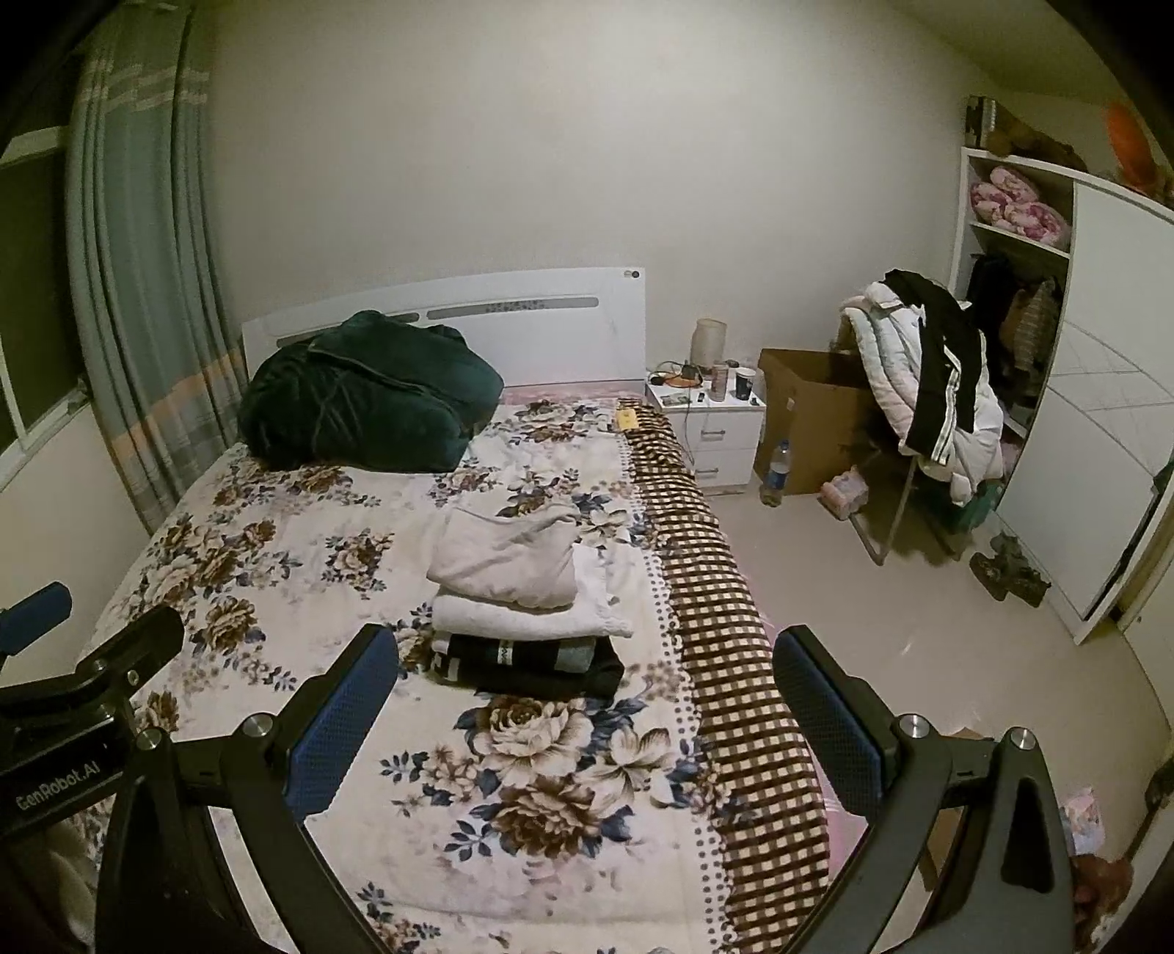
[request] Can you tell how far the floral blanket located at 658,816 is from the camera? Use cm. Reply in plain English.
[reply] The depth is 51.5 centimeters.
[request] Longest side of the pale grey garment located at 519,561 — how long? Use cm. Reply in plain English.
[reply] Estimated 20.8 centimeters.
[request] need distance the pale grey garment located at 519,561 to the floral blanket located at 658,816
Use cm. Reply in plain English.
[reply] My estimate is 43.1 centimeters.
